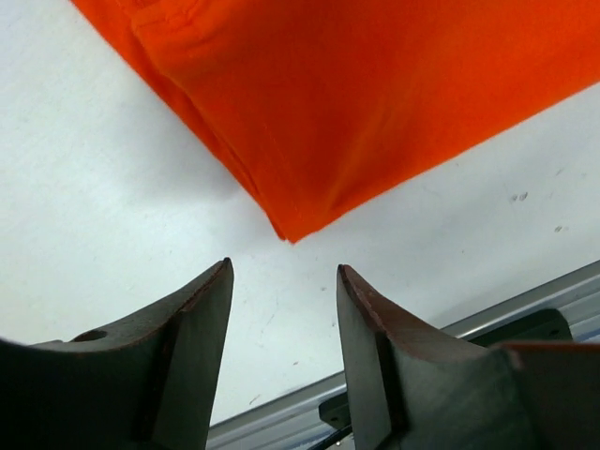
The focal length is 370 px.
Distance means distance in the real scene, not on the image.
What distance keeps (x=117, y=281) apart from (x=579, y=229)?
26.6 centimetres

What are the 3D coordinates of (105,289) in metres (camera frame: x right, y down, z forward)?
(-0.110, 0.035, 0.207)

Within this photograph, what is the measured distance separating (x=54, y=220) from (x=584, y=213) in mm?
279

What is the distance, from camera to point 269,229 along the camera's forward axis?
19.1 centimetres

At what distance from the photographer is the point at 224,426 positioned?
0.320 m

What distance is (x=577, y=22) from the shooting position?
0.139m

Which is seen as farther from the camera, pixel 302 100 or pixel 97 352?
pixel 302 100

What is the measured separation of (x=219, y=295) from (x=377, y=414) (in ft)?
0.223

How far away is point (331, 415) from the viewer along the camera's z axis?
0.307 meters

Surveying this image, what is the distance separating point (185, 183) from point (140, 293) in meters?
0.082

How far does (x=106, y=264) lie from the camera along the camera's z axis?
0.643 feet

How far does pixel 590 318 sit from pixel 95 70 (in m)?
0.336

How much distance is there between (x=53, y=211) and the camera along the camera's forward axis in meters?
0.173

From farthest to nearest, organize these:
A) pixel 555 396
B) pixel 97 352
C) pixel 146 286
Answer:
1. pixel 146 286
2. pixel 97 352
3. pixel 555 396

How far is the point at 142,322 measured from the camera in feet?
0.275

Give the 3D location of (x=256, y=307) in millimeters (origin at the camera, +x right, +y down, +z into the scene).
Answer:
(-26, 49, 228)

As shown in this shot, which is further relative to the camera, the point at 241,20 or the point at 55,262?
the point at 55,262

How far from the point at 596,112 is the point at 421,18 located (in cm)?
10.0

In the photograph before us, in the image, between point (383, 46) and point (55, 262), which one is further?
point (55, 262)

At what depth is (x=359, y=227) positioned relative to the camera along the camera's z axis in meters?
0.195

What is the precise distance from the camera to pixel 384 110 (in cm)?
15.3

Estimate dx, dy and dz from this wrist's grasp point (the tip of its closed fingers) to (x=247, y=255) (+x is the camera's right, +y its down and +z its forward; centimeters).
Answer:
(-2.2, -0.2, 5.1)

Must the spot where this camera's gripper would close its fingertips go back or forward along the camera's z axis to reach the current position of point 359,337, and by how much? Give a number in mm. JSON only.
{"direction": "back", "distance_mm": 52}

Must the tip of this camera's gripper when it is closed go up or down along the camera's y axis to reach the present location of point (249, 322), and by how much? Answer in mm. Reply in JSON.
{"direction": "down", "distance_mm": 44}

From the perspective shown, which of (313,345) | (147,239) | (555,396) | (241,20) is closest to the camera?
(555,396)

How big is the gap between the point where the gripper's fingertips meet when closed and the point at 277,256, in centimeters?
5.4

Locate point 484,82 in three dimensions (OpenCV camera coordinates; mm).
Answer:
(77, -60, 151)
